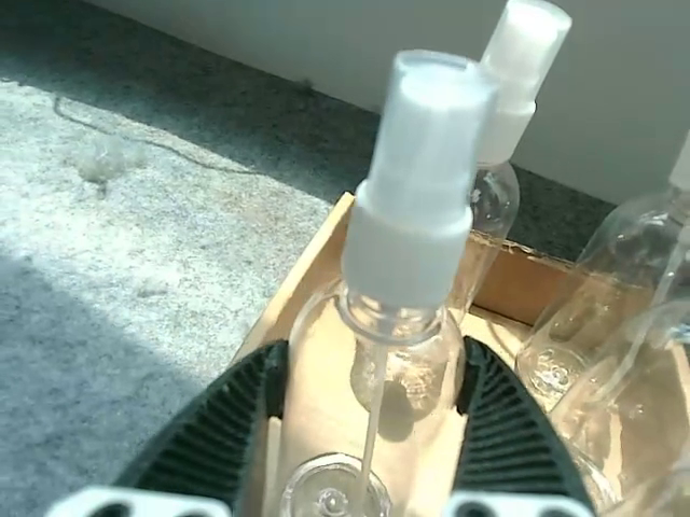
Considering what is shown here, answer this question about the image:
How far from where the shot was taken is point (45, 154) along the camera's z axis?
275mm

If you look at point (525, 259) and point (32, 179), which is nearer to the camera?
point (525, 259)

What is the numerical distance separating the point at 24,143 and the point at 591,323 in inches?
12.11

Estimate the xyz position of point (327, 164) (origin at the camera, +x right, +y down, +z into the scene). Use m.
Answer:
(-0.019, -0.061, 0.311)

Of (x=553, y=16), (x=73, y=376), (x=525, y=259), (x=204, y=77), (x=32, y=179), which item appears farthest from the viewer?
(x=204, y=77)

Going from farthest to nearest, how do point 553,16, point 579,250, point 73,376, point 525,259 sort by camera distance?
point 579,250
point 525,259
point 73,376
point 553,16

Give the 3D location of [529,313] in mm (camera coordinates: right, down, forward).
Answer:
(83, 26, 234)

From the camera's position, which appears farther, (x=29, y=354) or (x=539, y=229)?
(x=539, y=229)

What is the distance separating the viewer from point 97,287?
0.711 ft

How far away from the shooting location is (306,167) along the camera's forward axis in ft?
1.002

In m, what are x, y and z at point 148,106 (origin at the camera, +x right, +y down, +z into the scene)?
(-0.139, -0.102, 0.325)

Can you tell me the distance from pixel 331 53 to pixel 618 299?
27.4 cm

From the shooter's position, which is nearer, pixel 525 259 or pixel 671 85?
pixel 525 259

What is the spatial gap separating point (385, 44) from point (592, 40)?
0.130 metres

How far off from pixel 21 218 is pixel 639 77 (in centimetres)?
34.1

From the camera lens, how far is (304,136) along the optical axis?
0.330m

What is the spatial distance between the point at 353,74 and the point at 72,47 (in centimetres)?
21.2

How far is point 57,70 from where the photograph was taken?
34.0cm

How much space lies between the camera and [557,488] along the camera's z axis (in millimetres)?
79

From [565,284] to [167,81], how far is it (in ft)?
0.995

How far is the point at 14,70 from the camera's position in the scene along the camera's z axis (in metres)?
0.332

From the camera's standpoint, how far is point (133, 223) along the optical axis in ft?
0.811

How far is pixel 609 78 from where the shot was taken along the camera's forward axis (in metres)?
0.288
